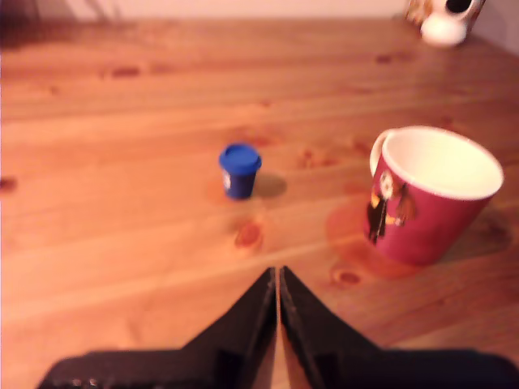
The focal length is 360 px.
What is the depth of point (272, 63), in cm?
56.3
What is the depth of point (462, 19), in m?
0.668
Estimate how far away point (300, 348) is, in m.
0.082
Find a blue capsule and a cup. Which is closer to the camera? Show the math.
Blue capsule: at (240, 170), depth ≈ 30.2 cm
Cup: at (435, 198), depth ≈ 23.9 cm
Depths: 23.9 < 30.2
Closer to the camera: cup
